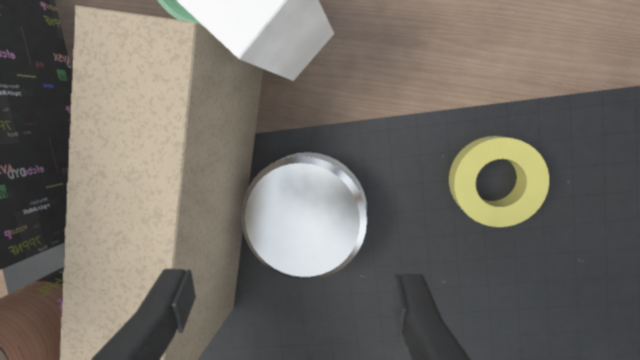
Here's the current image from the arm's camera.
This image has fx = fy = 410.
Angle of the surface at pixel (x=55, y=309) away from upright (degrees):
0
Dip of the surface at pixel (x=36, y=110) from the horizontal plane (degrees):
90
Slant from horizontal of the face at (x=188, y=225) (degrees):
90
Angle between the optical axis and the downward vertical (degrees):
12
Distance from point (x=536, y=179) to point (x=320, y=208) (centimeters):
14.0
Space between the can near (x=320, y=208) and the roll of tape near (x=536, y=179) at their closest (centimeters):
5.9
